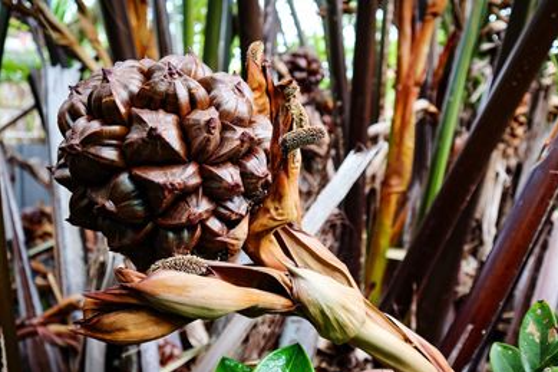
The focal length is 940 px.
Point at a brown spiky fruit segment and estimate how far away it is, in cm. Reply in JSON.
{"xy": [162, 158], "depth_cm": 102.5}
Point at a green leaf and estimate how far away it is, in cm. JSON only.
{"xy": [537, 336], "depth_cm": 117.8}
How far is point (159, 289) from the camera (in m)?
0.929
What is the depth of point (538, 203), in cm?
142.9
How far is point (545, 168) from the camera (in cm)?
144.8
